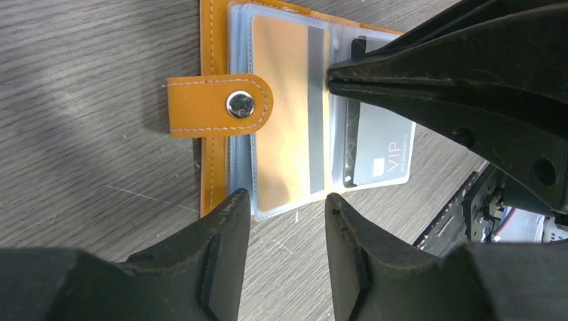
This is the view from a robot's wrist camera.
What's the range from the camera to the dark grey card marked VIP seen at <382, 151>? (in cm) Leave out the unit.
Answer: 20.2
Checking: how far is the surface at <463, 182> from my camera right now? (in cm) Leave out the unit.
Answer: 36.1
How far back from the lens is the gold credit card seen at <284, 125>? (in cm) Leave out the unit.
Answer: 15.4
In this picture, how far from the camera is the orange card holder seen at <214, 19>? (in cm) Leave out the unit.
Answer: 12.8
